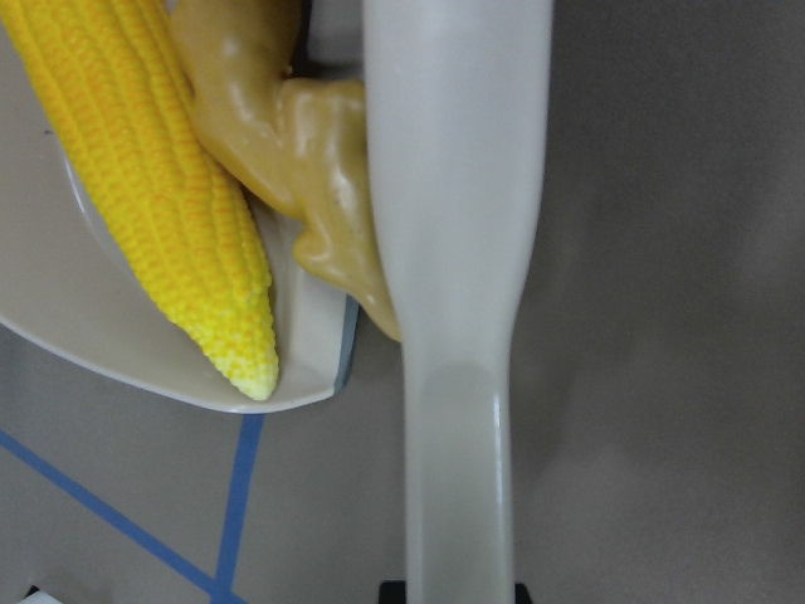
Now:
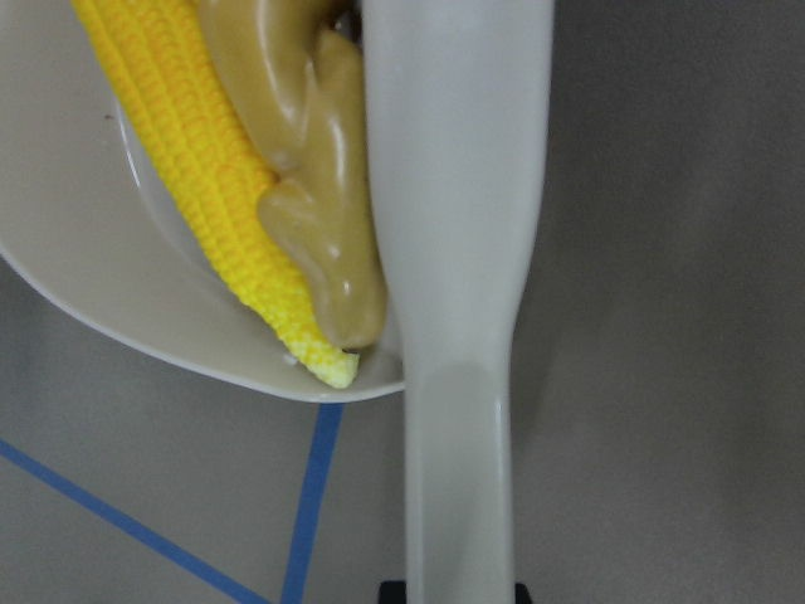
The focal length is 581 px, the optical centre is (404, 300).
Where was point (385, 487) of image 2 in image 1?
[302, 492]
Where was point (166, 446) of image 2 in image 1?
[110, 442]
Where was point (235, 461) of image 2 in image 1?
[170, 459]
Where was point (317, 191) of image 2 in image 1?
moved
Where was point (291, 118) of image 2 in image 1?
moved
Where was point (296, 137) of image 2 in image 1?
moved
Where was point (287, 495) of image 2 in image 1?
[215, 495]
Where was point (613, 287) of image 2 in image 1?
hidden
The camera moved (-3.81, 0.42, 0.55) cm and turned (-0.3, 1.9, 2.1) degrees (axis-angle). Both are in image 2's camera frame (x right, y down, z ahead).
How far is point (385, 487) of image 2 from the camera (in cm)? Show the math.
In image 1: (302, 492)
Lens distortion: small
Without the rotation = (302, 492) rotated by (0.3, -1.9, -2.1) degrees = (289, 494)
Shift in x = 289 - 385 = -96 px
Pixels from centre = 289 - 404 = -115 px
Depth = (focal length * move right - pixels from centre * move ahead) / shift = (581 * (-3.81) - (-115) * 0.55) / (-96) = (-2213.61 - (-63.25)) / (-96) = -2150.36 / (-96) = 22.4 cm
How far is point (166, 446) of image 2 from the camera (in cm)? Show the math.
In image 1: (110, 442)
Lens distortion: small
Without the rotation = (110, 442) rotated by (0.3, -1.9, -2.1) degrees = (91, 452)
Shift in x = 91 - 166 = -75 px
Pixels from centre = 91 - 404 = -313 px
Depth = (focal length * move right - pixels from centre * move ahead) / shift = (581 * (-3.81) - (-313) * 0.55) / (-75) = (-2213.61 - (-172.15)) / (-75) = -2041.46 / (-75) = 27.2 cm
